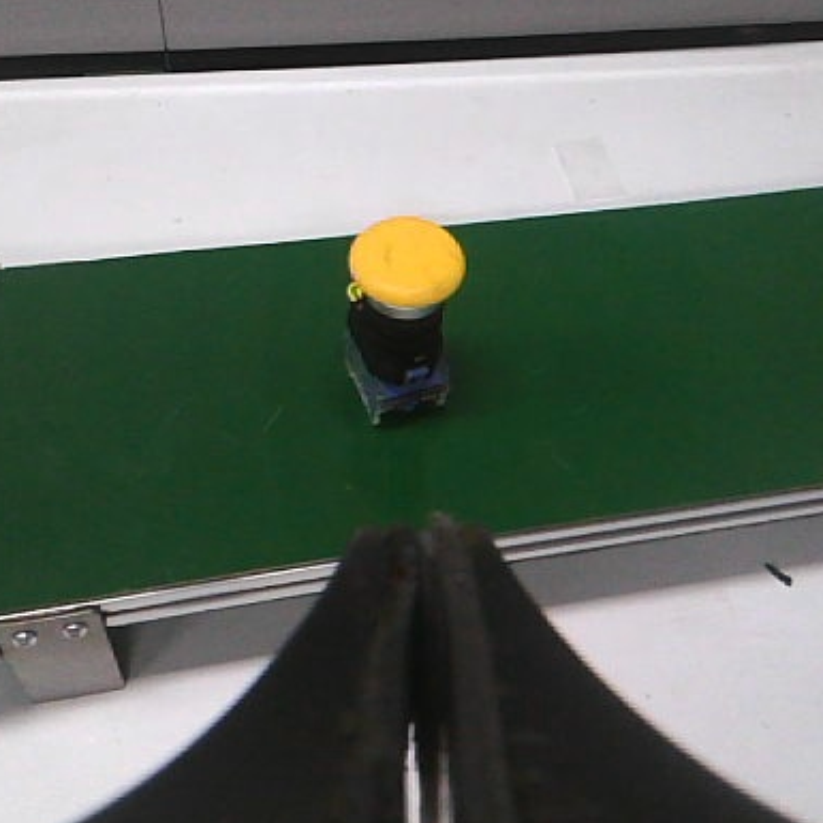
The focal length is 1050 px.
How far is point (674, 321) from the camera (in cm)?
42.8
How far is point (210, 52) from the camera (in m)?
0.60
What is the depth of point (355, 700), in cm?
8.0
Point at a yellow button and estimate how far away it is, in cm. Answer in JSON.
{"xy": [407, 264], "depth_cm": 33.2}
